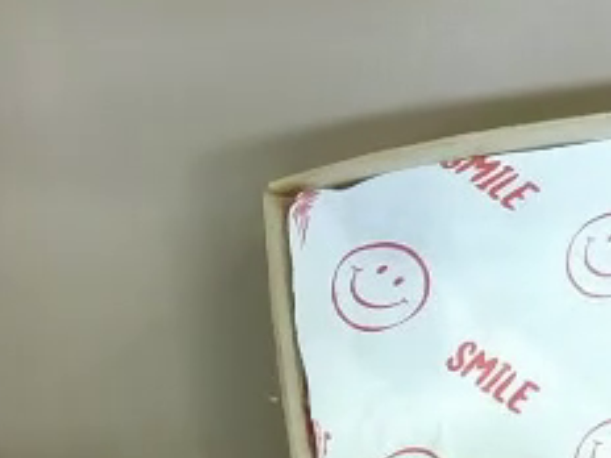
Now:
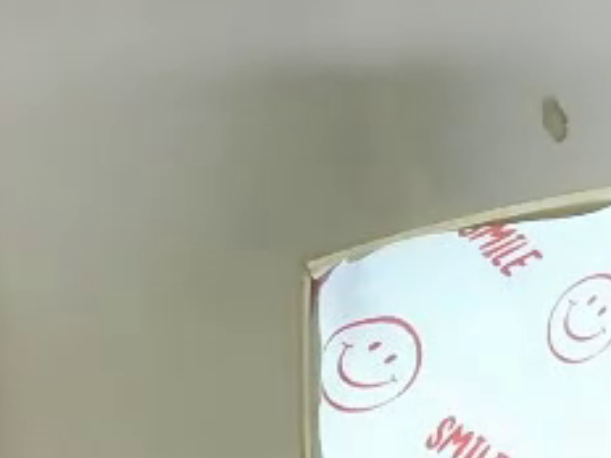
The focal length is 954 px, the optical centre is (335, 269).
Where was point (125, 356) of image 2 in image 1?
[270, 149]
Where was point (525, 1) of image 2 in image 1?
out of view
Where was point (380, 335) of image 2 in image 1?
moved
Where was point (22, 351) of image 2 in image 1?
[58, 158]
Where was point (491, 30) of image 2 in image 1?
out of view
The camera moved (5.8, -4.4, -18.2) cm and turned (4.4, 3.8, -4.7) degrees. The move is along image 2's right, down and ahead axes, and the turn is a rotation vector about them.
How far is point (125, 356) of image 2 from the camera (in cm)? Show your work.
Same point in image 1: (270, 149)
Lens distortion: small
Without the rotation = (270, 149) rotated by (-4.4, -3.8, 4.7) degrees = (214, 215)
Parallax in y = 215 − 356 = -141 px
Pixels from centre = 215 − 269 = -54 px
Depth = (focal length × move down − pixels from centre × move ahead) ÷ parallax = (954 × (-4.4) − (-54) × (-18.2)) ÷ (-141) = (-4197.6 − 982.8) ÷ (-141) = -5180.4 ÷ (-141) = 36.7 cm
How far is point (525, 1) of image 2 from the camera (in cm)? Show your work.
Same point in image 1: out of view, so can't triangulate
Depth by eye ≈ 35.2 cm
